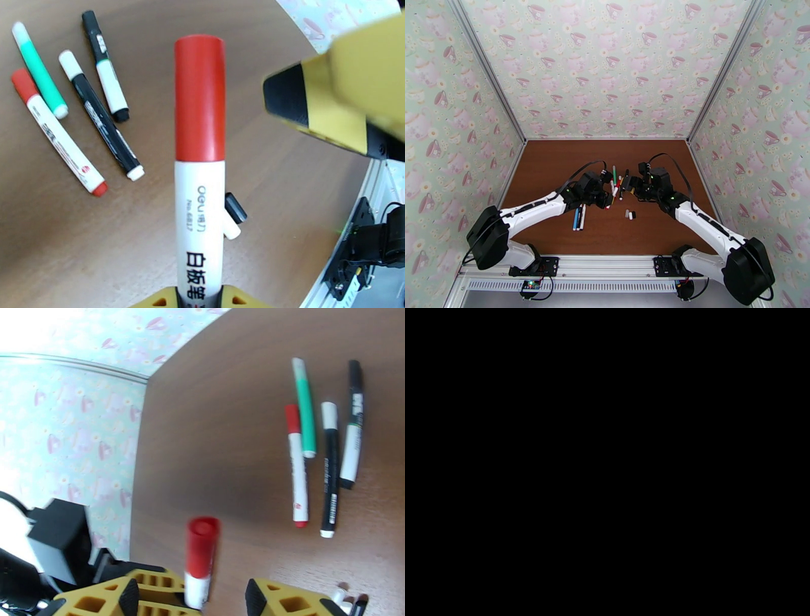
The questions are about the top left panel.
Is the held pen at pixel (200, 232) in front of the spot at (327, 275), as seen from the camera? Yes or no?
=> Yes.
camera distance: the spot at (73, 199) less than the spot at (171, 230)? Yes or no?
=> Yes.
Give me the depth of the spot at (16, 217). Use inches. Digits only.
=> 6.3
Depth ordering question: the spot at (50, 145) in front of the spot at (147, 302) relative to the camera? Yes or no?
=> No.
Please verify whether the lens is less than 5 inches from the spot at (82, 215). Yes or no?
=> No.
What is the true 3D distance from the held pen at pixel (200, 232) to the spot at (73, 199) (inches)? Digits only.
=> 6.2
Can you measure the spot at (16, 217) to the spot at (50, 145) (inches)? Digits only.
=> 2.7
